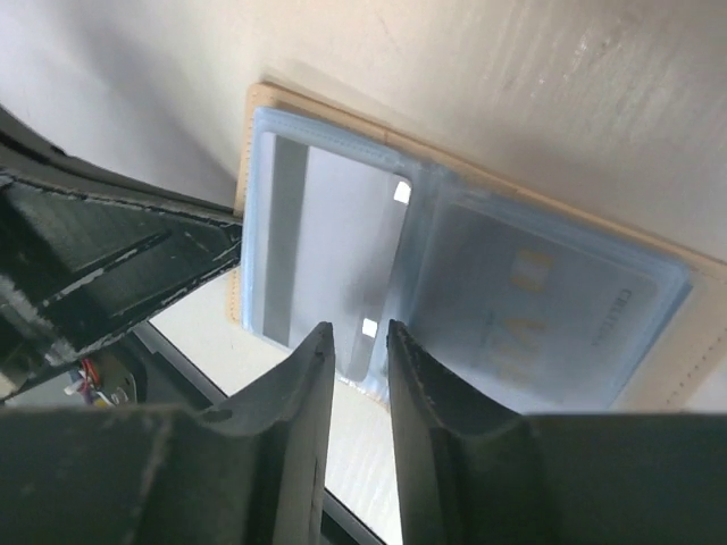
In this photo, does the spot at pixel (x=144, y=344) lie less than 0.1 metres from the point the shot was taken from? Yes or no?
No.
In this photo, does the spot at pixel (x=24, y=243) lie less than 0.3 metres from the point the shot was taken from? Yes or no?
Yes.
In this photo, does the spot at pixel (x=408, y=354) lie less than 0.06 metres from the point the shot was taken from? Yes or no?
No.
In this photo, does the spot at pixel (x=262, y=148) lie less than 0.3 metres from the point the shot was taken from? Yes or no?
Yes.
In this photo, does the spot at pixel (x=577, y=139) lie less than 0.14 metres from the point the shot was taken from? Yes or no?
Yes.
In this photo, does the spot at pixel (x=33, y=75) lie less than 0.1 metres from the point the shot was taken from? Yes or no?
No.
